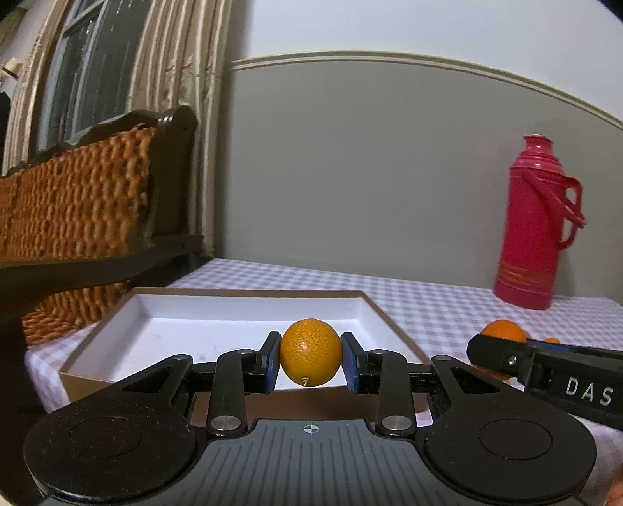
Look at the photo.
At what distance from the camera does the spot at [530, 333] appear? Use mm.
364 millimeters or so.
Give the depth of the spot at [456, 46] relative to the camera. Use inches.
The spot at [456, 46] sits about 20.2 inches away.
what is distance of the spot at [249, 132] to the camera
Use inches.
The depth is 26.2 inches.
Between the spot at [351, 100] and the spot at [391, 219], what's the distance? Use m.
The distance is about 0.298 meters.
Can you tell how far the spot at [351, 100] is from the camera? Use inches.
Maybe 23.5 inches.
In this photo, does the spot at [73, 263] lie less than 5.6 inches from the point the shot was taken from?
no
